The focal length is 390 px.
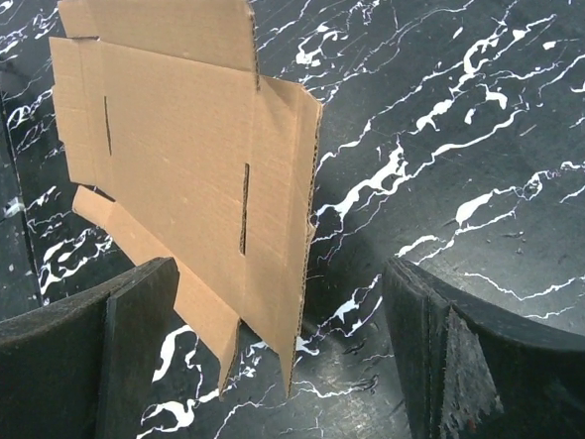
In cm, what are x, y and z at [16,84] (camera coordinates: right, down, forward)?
(-33.8, -16.5, 47.7)

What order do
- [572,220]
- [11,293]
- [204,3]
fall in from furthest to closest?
[11,293]
[572,220]
[204,3]

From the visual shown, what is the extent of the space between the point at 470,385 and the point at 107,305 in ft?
0.297

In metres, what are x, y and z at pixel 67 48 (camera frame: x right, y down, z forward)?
(-0.181, -0.138, 0.314)

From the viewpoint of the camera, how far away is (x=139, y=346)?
4.65 inches

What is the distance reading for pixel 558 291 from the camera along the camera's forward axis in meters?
0.211

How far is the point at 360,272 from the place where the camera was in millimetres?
255

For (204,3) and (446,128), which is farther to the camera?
(446,128)

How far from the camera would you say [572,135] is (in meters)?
0.231

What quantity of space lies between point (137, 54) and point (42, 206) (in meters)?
0.235

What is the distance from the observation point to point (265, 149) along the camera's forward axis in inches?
6.56

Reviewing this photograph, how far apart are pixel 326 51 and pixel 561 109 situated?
17.4 cm

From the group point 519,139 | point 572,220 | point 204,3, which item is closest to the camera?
point 204,3

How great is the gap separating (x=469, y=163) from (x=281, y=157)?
14.9 centimetres

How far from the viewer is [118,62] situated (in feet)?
0.870

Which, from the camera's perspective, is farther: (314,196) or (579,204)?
(314,196)

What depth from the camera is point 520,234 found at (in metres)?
0.226

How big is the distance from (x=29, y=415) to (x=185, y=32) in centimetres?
17.4

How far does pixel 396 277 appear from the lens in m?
0.129

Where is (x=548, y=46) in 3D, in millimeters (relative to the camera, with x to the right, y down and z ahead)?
(168, -114, 252)

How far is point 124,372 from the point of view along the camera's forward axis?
0.108 meters

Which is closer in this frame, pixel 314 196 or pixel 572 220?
pixel 572 220

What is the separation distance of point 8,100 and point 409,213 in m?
0.496
